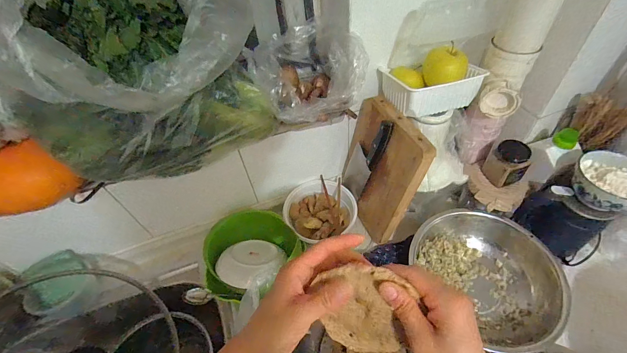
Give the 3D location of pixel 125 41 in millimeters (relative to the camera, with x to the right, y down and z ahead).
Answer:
(-250, -181, 394)

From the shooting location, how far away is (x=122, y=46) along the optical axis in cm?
39.4

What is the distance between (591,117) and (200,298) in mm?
832

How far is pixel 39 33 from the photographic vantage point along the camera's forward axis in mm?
320

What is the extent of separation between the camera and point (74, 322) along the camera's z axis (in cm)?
63.5

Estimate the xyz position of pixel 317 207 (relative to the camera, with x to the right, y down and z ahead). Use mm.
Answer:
(10, 76, 720)

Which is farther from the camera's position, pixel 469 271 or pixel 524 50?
pixel 469 271

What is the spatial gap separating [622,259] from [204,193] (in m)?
0.92

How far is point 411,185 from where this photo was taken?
524 mm

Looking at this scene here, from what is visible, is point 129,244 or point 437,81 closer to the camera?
point 437,81

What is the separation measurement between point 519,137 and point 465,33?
25.5cm

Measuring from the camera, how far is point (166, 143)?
0.45m

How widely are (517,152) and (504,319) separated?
1.067 ft

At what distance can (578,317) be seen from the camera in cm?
57.3

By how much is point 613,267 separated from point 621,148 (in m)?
0.26

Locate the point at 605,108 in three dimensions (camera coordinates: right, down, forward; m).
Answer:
(0.539, -0.127, 0.512)

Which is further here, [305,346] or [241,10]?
[305,346]

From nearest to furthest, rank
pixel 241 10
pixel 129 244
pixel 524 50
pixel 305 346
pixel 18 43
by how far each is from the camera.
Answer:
pixel 18 43 < pixel 241 10 < pixel 524 50 < pixel 305 346 < pixel 129 244

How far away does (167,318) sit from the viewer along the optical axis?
65.8cm

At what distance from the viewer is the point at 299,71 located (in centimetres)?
65.2

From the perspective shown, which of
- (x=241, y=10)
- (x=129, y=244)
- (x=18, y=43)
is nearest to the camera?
(x=18, y=43)

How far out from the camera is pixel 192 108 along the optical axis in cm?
45.4

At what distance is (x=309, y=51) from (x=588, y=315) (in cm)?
79.0
